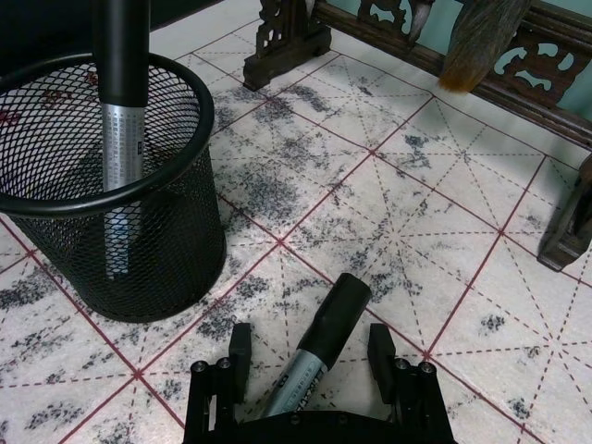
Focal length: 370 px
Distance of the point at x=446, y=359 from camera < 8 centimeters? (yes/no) No.
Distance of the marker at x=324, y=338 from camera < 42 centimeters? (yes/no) Yes.
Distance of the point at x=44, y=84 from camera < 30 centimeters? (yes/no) Yes.
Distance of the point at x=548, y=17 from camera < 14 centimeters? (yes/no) No.
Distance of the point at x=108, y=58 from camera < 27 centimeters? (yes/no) Yes.
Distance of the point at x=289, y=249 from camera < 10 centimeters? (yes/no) No.
